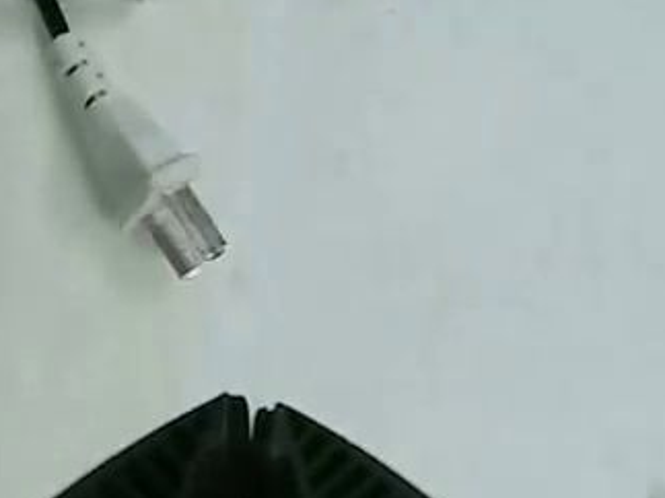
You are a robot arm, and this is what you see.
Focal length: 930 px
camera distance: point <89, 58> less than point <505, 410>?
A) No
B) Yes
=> B
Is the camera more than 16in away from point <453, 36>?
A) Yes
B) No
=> B
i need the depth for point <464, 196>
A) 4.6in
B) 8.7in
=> B
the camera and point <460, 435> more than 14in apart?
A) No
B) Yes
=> A
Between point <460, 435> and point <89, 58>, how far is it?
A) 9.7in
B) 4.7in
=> B
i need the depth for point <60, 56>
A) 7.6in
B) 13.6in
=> A
